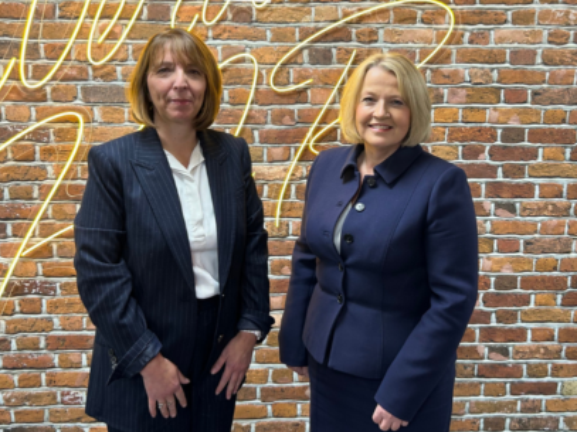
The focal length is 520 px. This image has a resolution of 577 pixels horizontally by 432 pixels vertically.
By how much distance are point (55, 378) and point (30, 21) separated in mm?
1623

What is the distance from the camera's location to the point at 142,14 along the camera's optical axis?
232cm

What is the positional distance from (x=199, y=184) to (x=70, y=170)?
1156 mm

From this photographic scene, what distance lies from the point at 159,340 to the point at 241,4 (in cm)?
154

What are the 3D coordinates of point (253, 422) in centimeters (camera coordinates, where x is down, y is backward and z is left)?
(102, -260, 17)

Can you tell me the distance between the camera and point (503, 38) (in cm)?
229

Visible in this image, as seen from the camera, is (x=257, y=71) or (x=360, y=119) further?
(x=257, y=71)

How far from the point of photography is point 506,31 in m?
2.29

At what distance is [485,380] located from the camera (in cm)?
252

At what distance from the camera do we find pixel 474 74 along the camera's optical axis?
2.31m

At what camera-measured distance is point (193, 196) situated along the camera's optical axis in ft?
4.90

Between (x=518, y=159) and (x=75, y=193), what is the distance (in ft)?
6.65

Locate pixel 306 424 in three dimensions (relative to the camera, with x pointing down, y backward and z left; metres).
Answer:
(1.04, -2.60, -0.09)

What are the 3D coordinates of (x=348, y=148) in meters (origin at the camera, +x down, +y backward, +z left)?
(-0.21, -1.63, -0.19)

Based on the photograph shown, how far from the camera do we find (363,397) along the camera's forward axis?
1464 mm

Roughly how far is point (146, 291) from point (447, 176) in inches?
33.9

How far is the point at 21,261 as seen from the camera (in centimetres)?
245

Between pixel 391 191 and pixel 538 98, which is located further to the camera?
pixel 538 98

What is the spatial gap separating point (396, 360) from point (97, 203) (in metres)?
0.88

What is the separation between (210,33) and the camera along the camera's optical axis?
2329mm
